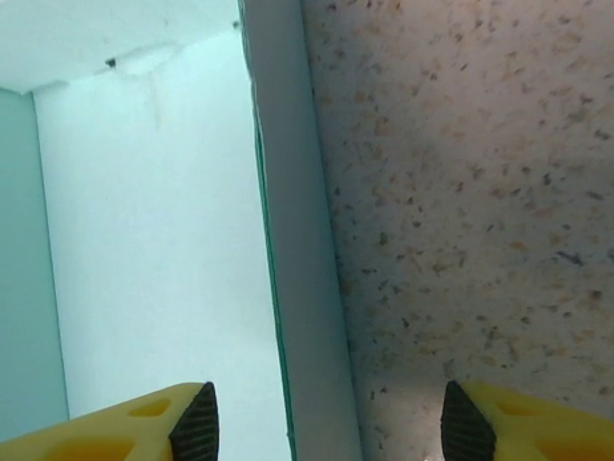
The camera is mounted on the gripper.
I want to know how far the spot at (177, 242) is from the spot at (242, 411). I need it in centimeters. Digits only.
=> 5.1
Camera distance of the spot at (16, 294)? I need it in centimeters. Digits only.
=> 16.3
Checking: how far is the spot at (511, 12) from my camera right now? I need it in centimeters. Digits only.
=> 11.3
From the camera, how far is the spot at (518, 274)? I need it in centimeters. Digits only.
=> 11.4
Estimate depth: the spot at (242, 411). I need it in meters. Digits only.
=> 0.144
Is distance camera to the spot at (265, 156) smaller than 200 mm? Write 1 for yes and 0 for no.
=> 1
